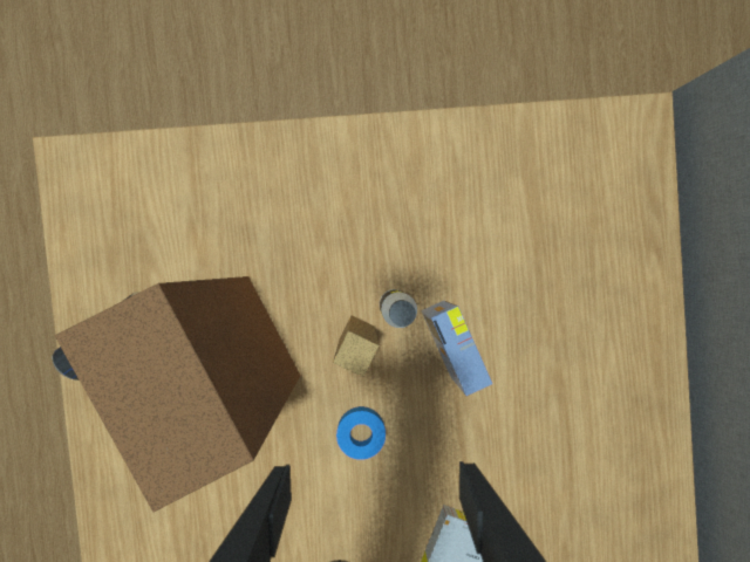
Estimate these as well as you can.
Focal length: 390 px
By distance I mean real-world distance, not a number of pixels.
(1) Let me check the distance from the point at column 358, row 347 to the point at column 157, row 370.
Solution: 187 mm.
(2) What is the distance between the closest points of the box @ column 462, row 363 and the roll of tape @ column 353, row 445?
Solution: 115 mm.
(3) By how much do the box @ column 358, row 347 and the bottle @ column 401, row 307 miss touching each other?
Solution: 20 mm.
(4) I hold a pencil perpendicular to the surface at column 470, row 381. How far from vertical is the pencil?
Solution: 0°.
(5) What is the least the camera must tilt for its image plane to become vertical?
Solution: 87°.
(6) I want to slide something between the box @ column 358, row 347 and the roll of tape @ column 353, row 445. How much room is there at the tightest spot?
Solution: 82 mm.
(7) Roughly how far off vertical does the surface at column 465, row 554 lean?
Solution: 90°.
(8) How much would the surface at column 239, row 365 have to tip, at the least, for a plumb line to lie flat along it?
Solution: 0°.
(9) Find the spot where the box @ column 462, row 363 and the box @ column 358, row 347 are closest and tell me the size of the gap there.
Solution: 70 mm.
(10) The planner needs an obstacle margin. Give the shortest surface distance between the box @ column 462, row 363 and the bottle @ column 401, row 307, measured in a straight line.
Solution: 18 mm.
